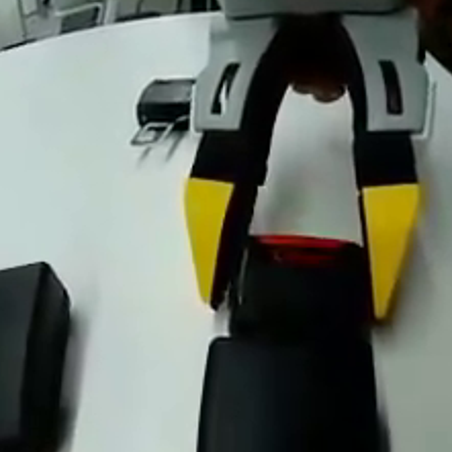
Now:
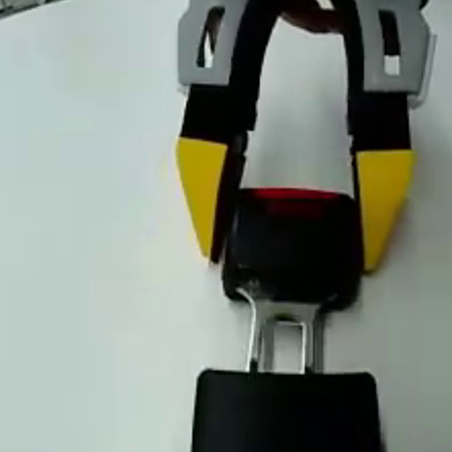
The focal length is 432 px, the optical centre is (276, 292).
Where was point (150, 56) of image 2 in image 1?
[93, 81]
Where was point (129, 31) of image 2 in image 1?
[88, 62]
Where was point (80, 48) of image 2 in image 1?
[48, 75]
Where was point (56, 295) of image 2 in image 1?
out of view
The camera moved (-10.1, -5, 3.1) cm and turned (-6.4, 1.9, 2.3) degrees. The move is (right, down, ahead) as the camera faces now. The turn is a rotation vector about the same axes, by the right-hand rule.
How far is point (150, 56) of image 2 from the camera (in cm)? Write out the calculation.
Match in image 1: (93, 81)
Lens distortion: too large to triangulate
Depth by eye ≈ 30.7 cm
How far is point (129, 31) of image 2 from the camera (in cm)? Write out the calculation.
Match in image 1: (88, 62)
Lens distortion: too large to triangulate
Depth by eye ≈ 35.0 cm
